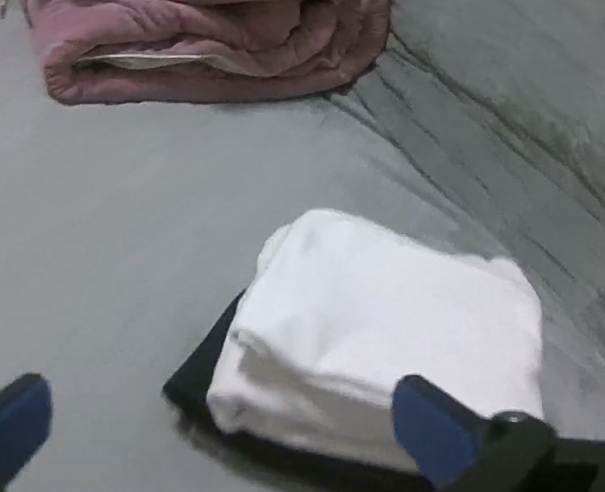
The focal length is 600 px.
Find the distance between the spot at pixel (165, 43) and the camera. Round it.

74cm

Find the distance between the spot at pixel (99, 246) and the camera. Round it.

49cm

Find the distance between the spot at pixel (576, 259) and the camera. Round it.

58cm

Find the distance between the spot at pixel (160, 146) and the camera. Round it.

66cm

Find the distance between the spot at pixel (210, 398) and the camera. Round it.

32cm

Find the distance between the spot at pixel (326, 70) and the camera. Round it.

87cm

